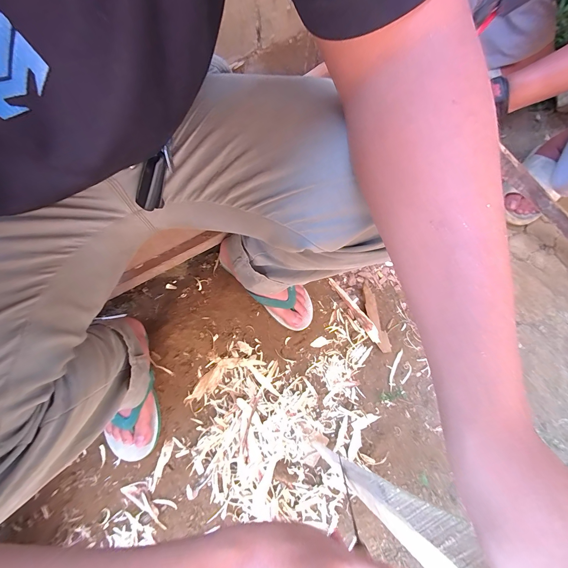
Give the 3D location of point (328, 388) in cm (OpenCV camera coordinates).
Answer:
(9.4, 22.1, 61.1)

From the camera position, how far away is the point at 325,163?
264mm

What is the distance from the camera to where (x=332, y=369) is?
63.1 cm

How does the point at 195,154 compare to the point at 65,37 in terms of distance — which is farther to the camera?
the point at 195,154

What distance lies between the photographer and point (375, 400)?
61.9 centimetres

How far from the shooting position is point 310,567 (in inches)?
7.56

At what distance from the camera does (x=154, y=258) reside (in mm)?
631

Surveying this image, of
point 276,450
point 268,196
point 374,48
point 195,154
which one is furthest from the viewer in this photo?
point 276,450

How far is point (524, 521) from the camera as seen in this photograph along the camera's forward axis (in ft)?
0.388

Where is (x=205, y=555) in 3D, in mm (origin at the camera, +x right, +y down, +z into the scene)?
(-52, 178, 189)

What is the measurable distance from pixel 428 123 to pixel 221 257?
1.813ft

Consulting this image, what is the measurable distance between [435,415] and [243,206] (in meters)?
0.604

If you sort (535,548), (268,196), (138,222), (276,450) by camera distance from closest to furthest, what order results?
(535,548) → (268,196) → (138,222) → (276,450)

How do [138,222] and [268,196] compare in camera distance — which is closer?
[268,196]

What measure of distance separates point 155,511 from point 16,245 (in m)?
0.479

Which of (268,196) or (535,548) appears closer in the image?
(535,548)

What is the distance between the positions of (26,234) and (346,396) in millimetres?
588

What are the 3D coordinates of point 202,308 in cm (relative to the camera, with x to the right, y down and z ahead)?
(-18.0, 5.4, 63.8)

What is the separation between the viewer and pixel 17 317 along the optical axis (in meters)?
0.253

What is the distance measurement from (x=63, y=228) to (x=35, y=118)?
189mm

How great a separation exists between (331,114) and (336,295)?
0.464 metres

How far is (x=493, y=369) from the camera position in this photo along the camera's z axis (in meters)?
0.142

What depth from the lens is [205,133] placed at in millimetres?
331
